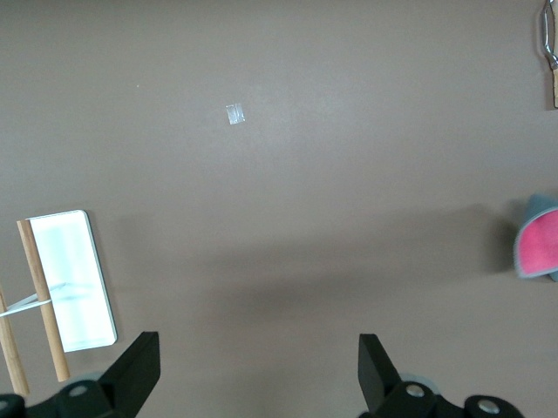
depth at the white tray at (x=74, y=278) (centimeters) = 57.8
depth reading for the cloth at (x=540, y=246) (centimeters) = 53.2
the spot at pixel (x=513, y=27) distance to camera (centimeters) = 53.0
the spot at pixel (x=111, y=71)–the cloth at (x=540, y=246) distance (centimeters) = 74.3
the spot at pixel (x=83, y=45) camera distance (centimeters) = 53.6
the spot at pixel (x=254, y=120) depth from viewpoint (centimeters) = 54.9
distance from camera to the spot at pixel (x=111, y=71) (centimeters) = 54.1
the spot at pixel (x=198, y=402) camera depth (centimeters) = 61.1
